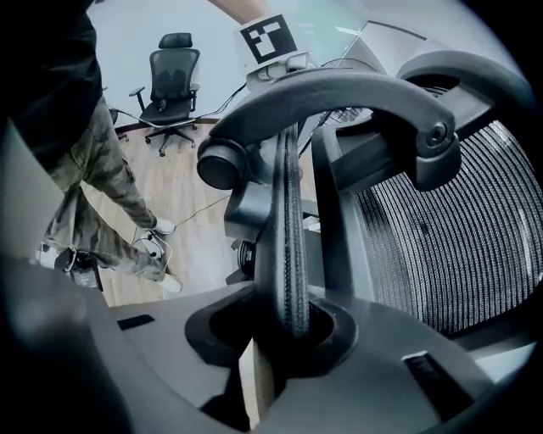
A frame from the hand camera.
The camera is separated from the surface at 171,139 by 46.2 inches.
The distance from the camera to the surface at 209,192 is 43.8 inches.
In this image, the depth of the surface at 160,208 is roughly 34.6 inches.
